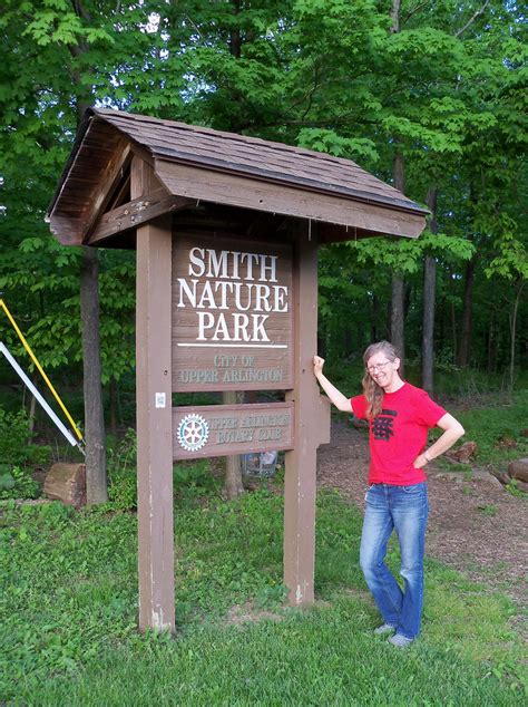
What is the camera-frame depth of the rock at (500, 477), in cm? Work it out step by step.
Edge pixels: (489, 465), (509, 484)
Real size parallel to the image plane ≈ 41.1 cm
Size in the image = √((509 − 489)² + (484 − 465)²) = 28 px
Focal length ≈ 640 px
Depth = focal length × real size ÷ size in the image = 640 × 41.1 ÷ 28 = 939.4 cm
